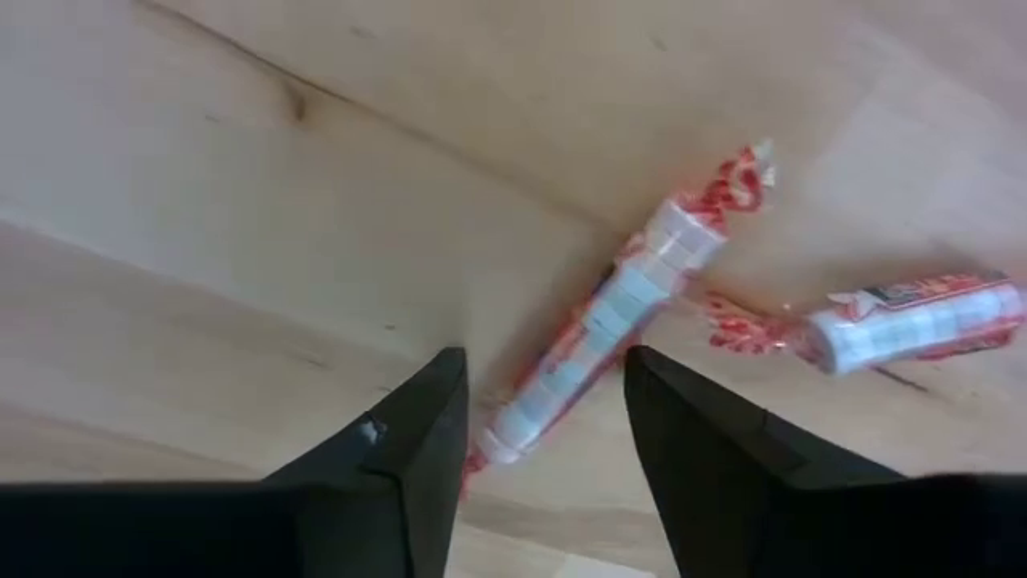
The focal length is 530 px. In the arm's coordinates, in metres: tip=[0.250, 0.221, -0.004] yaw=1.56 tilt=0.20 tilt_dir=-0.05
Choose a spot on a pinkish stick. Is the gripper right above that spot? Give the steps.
Pinkish stick: pixel (618, 328)
Going straight down, the gripper lands at: (559, 373)
Gap right in the image ≈ 0.010 m
Gap up in the image ≈ 0.016 m
Image right, in the arm's axes = (cos(yaw), sin(yaw)) = (cos(1.56), sin(1.56)) = (0.011, 1.000)
Image up, in the arm's axes = (-sin(yaw), cos(yaw)) = (-1.000, 0.011)
Move = gap right × image right + gap up × image up = 0.010 × (0.011, 1.000) + 0.016 × (-1.000, 0.011) = (-0.016, 0.010) m
New position = tip + move = (0.250, 0.221) + (-0.016, 0.010) = (0.234, 0.231) m
Distance to move = √((-0.016)² + 0.010²) = 0.019 m
Lined up (within 0.02 m)? 0.019 < 0.02, so yes
